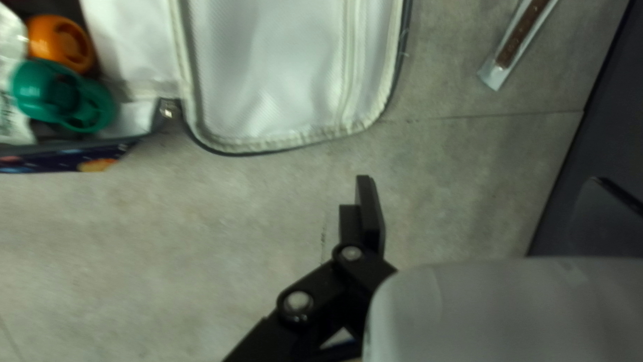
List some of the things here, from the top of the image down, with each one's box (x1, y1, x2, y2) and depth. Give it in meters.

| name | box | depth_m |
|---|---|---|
| open fabric case | [0, 0, 411, 156] | 0.252 |
| clear plastic packet | [478, 0, 558, 91] | 0.326 |
| brown stick in wrapper | [496, 0, 551, 69] | 0.337 |
| orange plastic toy | [26, 15, 95, 74] | 0.190 |
| green plastic toy | [11, 58, 116, 133] | 0.177 |

